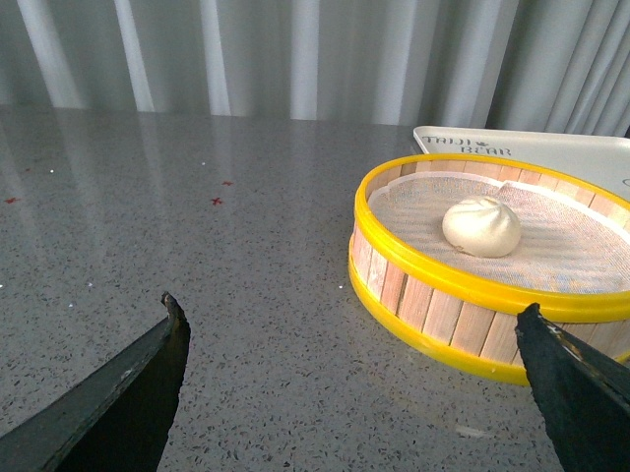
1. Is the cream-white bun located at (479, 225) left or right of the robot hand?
right
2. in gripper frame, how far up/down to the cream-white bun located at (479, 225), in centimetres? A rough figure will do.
7 centimetres down
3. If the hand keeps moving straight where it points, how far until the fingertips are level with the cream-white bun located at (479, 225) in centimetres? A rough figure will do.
18 centimetres
